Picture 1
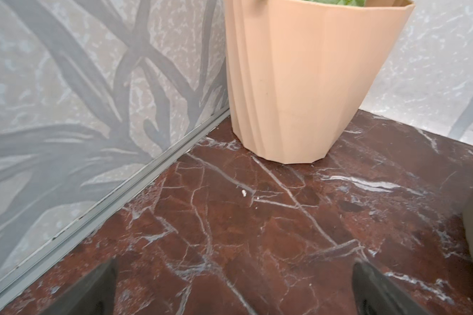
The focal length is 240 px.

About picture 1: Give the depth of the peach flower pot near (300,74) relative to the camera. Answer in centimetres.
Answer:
~22.7 centimeters.
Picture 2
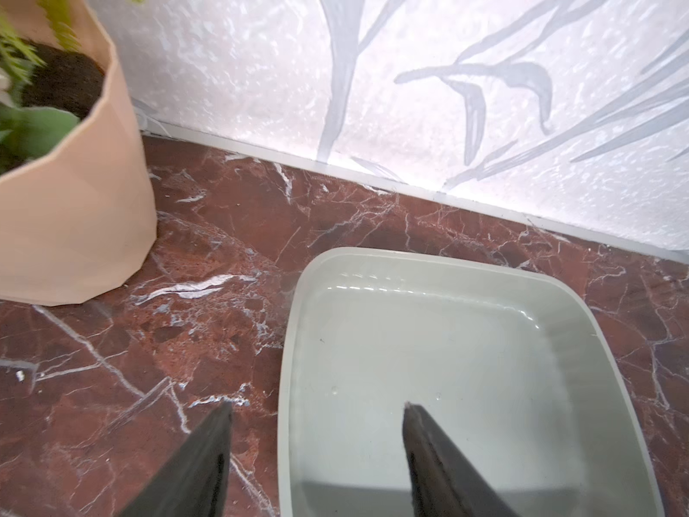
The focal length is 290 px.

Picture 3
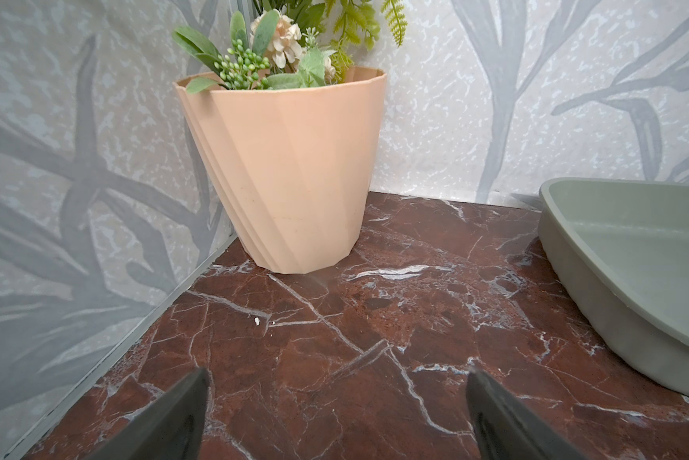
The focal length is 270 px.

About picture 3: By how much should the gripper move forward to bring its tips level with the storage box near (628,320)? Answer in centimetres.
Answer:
~8.5 centimeters.
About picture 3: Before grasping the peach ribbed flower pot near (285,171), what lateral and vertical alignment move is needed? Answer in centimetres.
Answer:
Left: 4.0 centimeters / up: 3.3 centimeters.
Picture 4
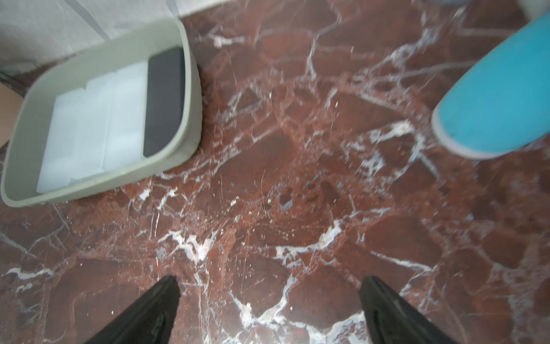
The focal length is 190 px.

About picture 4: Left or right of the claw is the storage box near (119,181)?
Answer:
Left.
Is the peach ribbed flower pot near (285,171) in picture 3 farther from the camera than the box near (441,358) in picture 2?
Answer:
Nope.
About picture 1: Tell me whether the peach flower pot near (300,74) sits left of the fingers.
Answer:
Nope.
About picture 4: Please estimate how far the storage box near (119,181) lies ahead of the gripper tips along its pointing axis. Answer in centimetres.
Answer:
~18.8 centimeters.
